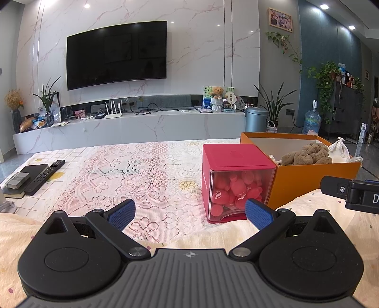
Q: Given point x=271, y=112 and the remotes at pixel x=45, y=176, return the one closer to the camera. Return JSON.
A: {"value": "remotes at pixel x=45, y=176"}
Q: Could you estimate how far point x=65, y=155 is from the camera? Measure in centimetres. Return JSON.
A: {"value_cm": 59.1}
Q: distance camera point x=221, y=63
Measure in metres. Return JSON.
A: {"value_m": 1.846}
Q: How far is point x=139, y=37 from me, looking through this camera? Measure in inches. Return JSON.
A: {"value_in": 59.0}
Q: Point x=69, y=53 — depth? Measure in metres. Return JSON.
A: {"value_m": 1.401}
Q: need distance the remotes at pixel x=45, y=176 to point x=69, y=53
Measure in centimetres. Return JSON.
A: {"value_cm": 184.7}
